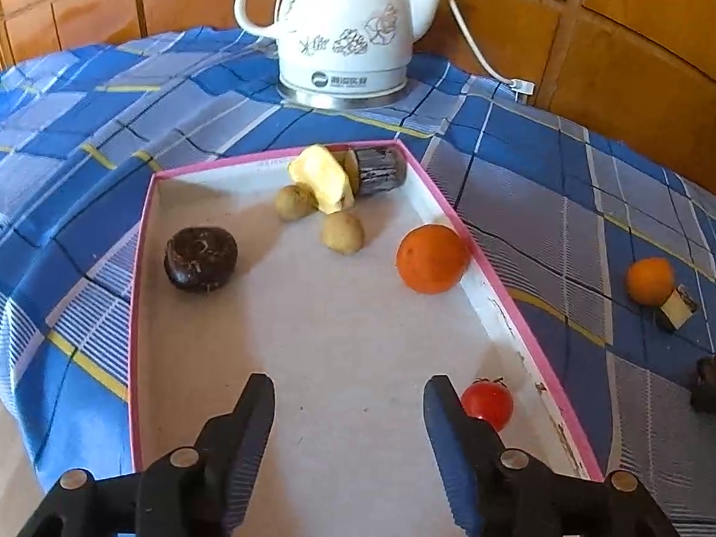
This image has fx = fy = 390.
The depth of the small round brown fruit @ column 341, row 227 is 0.229 m.
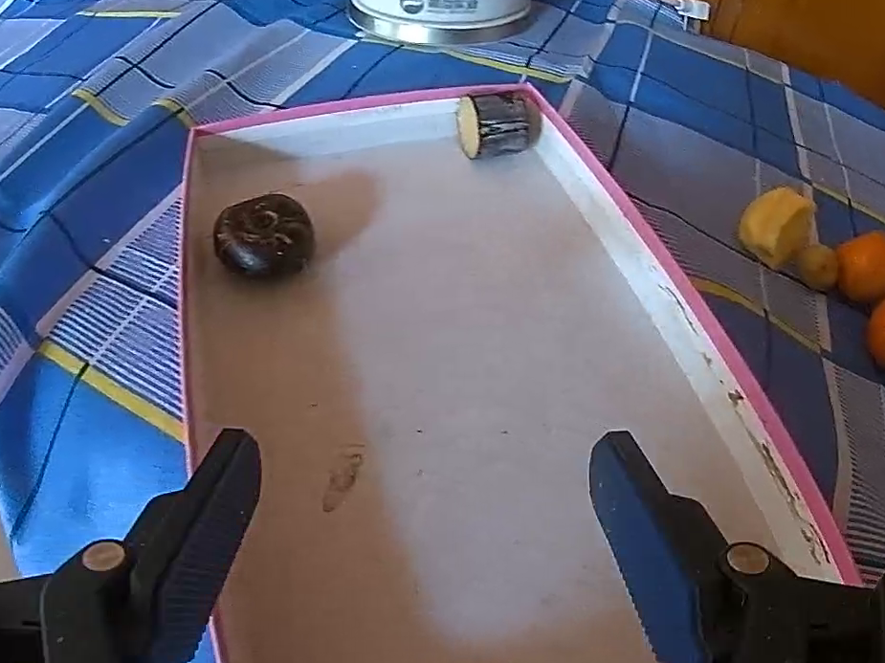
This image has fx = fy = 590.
The depth of the dark round fruit @ column 265, row 238 is 0.232 m.
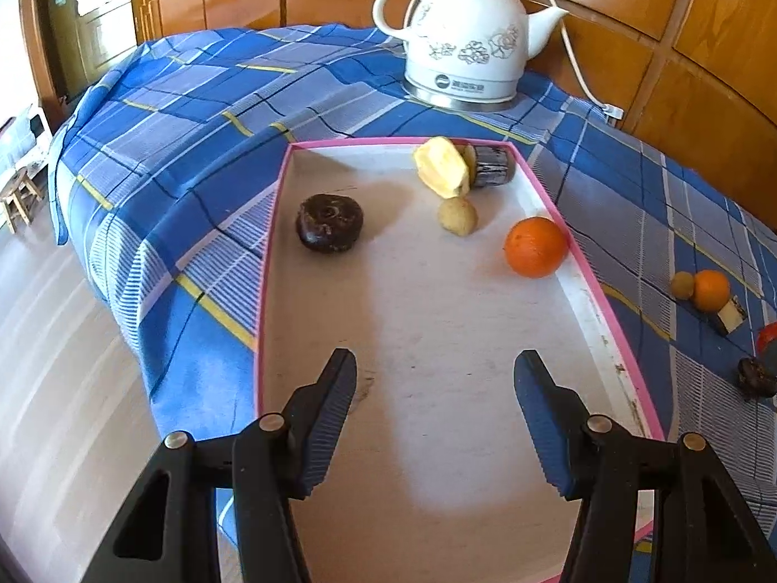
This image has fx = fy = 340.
The depth of the pink-rimmed tray is 0.132 m.
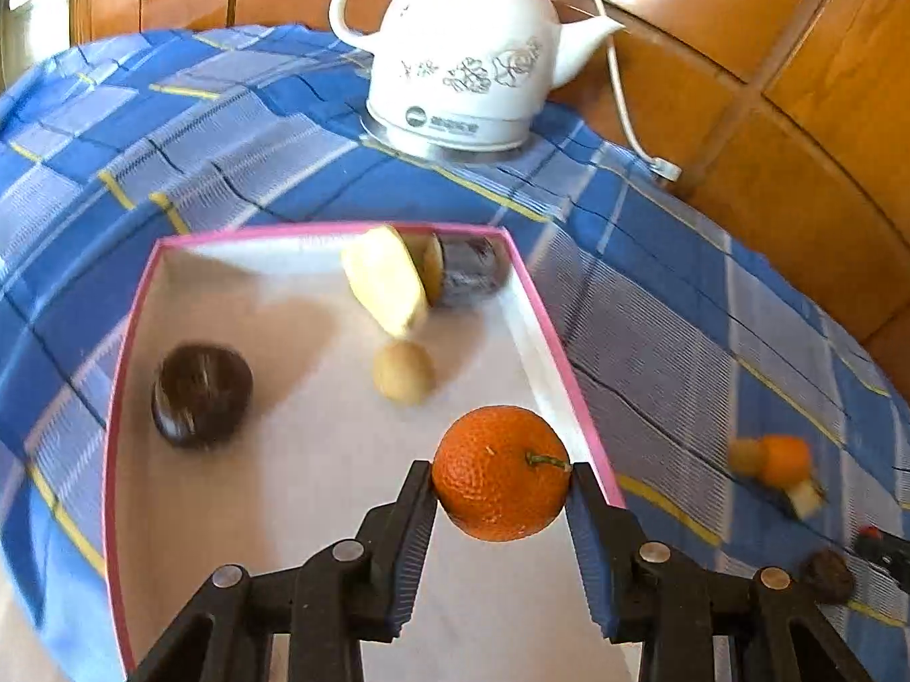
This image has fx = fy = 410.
The depth of the white kettle is 0.222 m.
